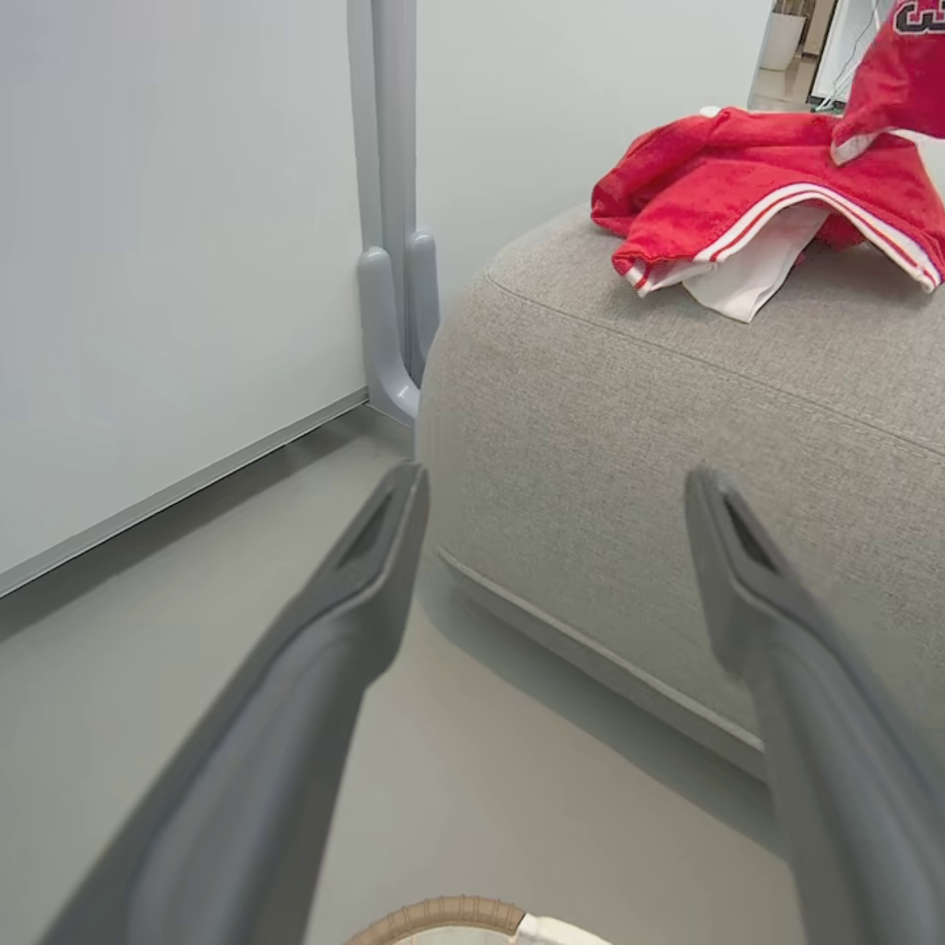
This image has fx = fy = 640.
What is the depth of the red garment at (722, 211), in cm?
35.8
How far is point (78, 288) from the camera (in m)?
0.441
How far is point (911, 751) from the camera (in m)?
0.062
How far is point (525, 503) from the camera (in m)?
0.410
